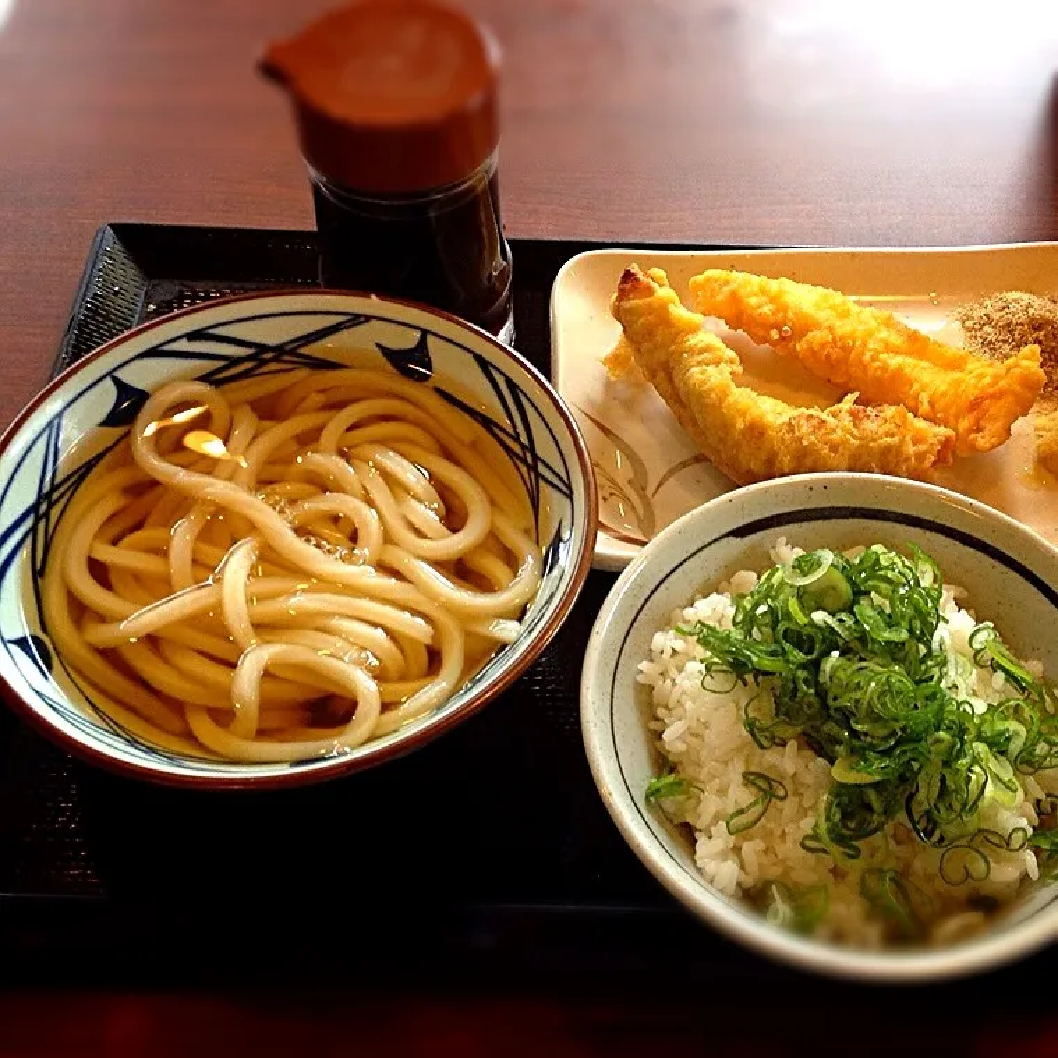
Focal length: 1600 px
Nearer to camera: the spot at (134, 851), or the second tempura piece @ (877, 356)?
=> The nearer one is the spot at (134, 851).
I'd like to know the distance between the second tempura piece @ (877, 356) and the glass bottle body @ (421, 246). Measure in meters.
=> Straight line: 0.18 meters.
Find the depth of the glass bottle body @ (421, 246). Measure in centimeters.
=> Roughly 51 centimeters from the viewpoint.
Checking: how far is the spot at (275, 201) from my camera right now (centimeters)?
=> It's about 67 centimeters away.
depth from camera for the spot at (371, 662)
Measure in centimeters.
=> Looks like 49 centimeters.
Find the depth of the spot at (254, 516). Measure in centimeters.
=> About 51 centimeters from the camera.
